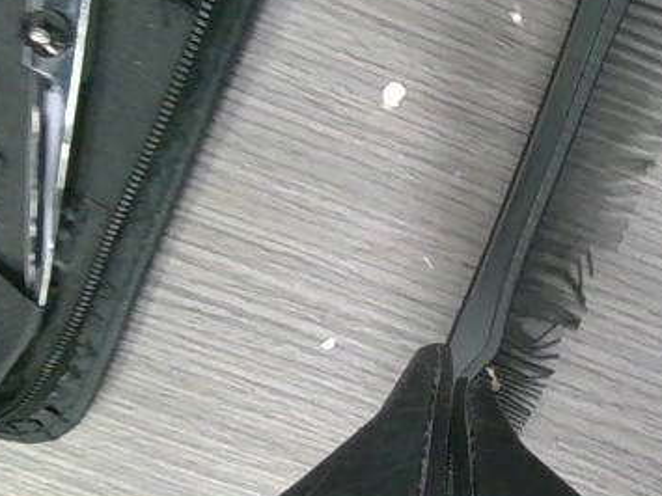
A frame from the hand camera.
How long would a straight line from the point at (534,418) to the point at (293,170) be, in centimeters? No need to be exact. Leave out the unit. 8
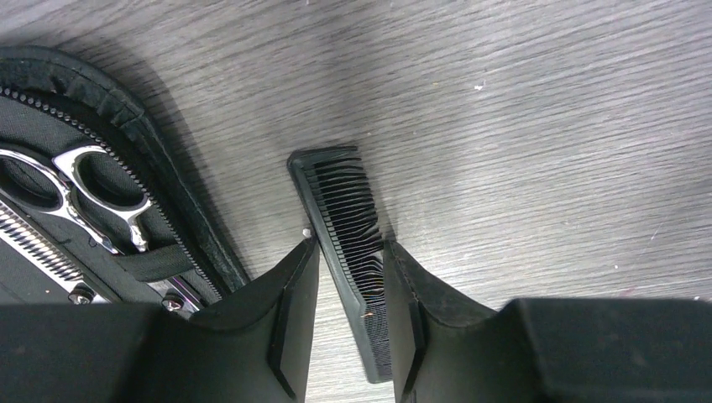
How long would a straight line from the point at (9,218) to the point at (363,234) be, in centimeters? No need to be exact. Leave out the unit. 13
